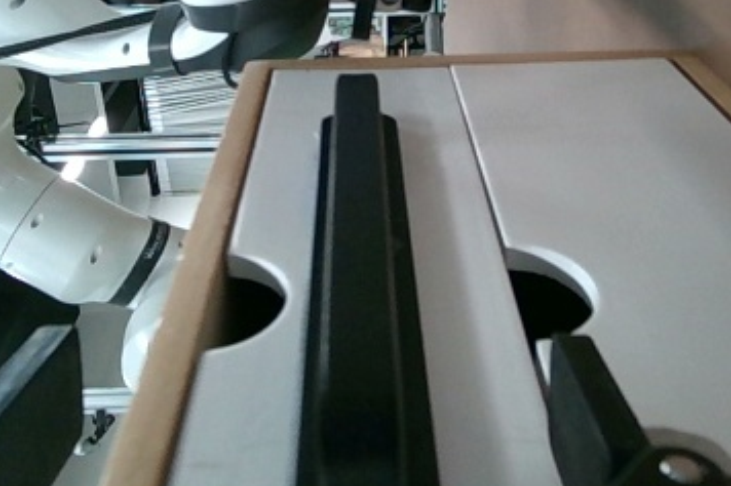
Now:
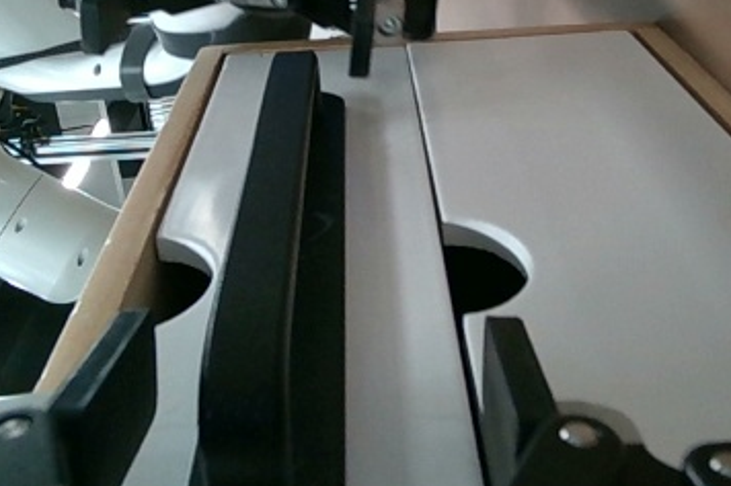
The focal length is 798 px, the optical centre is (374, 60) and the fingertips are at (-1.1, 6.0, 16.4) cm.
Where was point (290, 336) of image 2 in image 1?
[399, 357]
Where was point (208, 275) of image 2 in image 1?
[280, 294]
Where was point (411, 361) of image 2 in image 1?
[490, 385]
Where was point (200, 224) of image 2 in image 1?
[269, 242]
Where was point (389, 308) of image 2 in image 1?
[463, 331]
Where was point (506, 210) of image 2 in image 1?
[567, 237]
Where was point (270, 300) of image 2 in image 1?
[374, 322]
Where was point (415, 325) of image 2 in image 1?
[490, 349]
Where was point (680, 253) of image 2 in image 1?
out of view
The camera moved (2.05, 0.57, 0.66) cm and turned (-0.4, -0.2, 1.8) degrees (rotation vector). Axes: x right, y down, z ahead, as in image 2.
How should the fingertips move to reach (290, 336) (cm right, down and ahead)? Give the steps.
Same point in image 1: (399, 357)
Lens distortion: small
With the camera's turn undone = (399, 357) rotated by (0.4, 0.2, -1.8) degrees = (411, 350)
Parallax in x = 411 − 290 = 121 px
Pixels from centre = 411 − 374 = 37 px
Depth = (focal length × move right − pixels from centre × move ahead) ÷ parallax = (798 × 2.05 − 37 × 0.66) ÷ 121 = (1635.9 − 24.42) ÷ 121 = 1611.48 ÷ 121 = 13.3 cm
Right of the camera = (x − centre x) × depth ÷ focal length = (290 − 374) × 13.3 ÷ 798 = -1.4 cm
Down from the camera = (y − centre y) × depth ÷ focal length = (336 − 60) × 13.3 ÷ 798 = 4.6 cm
Offset = (right, down, depth) − fingertips = (-1.4, 4.6, 13.3) − (-1.1, 6.0, 16.4) = (-0.3, -1.4, -3.1) cm
If I closed now, would that point be between the fingertips? maybe
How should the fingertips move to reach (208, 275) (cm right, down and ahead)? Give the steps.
Same point in image 1: (280, 294)
Lens distortion: small
With the camera's turn undone = (280, 294) rotated by (0.4, 0.2, -1.8) degrees = (290, 291)
Parallax in x = 290 − 208 = 82 px
Pixels from centre = 290 − 374 = -84 px
Depth = (focal length × move right − pixels from centre × move ahead) ÷ parallax = (798 × 2.05 − (-84) × 0.66) ÷ 82 = (1635.9 − (-55.44)) ÷ 82 = 1691.34 ÷ 82 = 20.6 cm
Right of the camera = (x − centre x) × depth ÷ focal length = (208 − 374) × 20.6 ÷ 798 = -4.3 cm
Down from the camera = (y − centre y) × depth ÷ focal length = (275 − 60) × 20.6 ÷ 798 = 5.6 cm
Offset = (right, down, depth) − fingertips = (-4.3, 5.6, 20.6) − (-1.1, 6.0, 16.4) = (-3.2, -0.4, 4.2) cm
If I closed now, would that point be between the fingertips? no
